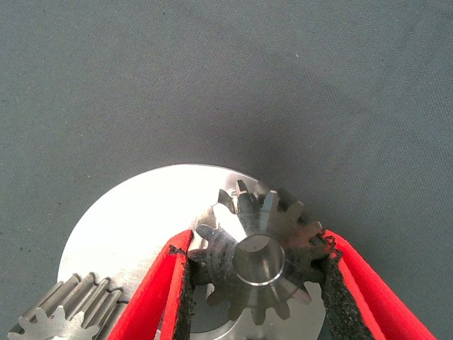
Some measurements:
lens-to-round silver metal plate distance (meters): 0.13
